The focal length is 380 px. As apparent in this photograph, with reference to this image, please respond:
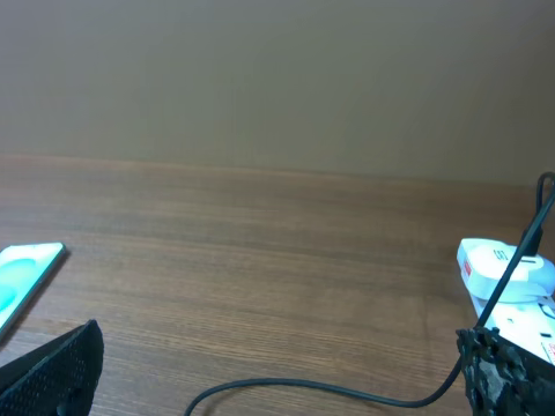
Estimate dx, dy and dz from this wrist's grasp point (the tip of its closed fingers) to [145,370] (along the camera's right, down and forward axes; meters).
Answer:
(-0.103, 0.090, 0.194)

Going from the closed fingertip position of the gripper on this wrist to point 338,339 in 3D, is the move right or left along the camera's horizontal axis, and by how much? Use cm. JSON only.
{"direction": "right", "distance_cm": 5.0}

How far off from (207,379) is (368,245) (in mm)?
241

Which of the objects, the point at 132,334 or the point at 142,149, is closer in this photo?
the point at 132,334

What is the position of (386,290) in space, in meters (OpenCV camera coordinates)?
(0.108, 0.082, 0.369)

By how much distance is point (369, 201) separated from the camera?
1.776 feet

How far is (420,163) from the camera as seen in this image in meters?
0.598

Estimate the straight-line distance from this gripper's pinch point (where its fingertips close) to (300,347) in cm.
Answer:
22.8

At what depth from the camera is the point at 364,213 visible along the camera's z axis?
51.0cm

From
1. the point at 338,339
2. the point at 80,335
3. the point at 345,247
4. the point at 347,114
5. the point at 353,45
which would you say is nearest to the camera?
the point at 80,335

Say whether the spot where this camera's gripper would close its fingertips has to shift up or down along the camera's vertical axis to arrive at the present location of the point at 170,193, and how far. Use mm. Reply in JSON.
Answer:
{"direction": "up", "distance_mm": 56}

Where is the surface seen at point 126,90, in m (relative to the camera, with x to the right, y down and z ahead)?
(-0.250, -0.195, 0.624)

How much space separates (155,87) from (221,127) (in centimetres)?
12.4

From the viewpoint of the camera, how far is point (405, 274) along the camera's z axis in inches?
15.41

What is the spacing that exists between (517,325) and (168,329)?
11.38 inches

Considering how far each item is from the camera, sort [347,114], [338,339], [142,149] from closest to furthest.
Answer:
[338,339] < [347,114] < [142,149]

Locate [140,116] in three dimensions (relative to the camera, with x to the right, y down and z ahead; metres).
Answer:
(-0.233, -0.157, 0.641)

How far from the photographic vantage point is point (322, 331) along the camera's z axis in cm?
32.3

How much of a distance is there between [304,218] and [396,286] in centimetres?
16.1

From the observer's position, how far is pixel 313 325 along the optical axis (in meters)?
0.329

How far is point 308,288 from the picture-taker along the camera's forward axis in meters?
0.374

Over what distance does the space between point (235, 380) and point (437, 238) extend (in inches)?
11.82

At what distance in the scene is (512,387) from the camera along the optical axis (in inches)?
2.95

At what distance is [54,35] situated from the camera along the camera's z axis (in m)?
0.600

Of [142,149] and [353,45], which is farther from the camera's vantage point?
[142,149]

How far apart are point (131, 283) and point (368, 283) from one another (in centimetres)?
24.0
